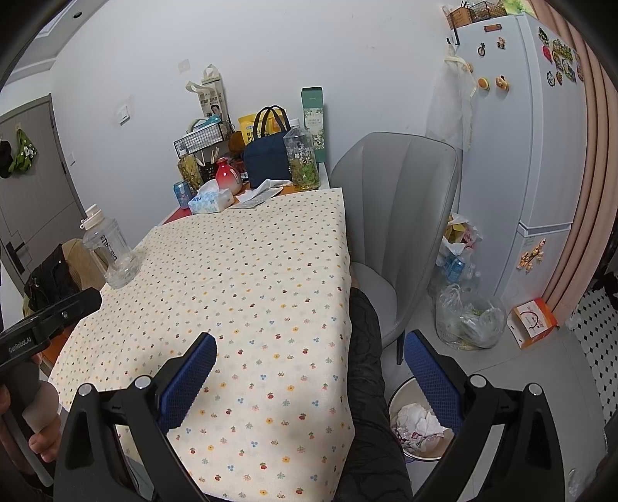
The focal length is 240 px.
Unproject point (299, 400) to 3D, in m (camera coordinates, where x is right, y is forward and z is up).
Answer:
(-0.010, 0.236, -0.152)

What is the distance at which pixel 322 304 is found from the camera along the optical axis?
0.347 metres

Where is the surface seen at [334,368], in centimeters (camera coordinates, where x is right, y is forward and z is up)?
(3.1, 26.7, -12.6)

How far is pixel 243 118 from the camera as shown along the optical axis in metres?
0.809

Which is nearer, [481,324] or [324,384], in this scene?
[324,384]

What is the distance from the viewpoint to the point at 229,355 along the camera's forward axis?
298 mm

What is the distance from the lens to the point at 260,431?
0.210m

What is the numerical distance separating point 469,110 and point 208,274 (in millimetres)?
1167

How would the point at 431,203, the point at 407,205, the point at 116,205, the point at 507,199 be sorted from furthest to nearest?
the point at 116,205, the point at 507,199, the point at 407,205, the point at 431,203

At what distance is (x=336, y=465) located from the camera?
0.613 feet

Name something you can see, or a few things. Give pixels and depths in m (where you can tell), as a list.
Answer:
- orange-and-white carton [533,316]
- grey shell-backed chair [401,216]: 0.636 m
- round white waste bin [398,397]: 0.516 m
- dark-clothed leg [367,347]: 0.490 m

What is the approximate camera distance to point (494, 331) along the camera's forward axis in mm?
725

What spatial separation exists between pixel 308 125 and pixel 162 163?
0.831 m

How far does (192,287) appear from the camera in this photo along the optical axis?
0.434m

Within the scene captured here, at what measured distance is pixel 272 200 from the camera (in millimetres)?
690

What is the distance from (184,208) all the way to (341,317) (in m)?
0.820

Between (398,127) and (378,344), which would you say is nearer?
(378,344)

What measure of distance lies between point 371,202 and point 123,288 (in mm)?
785
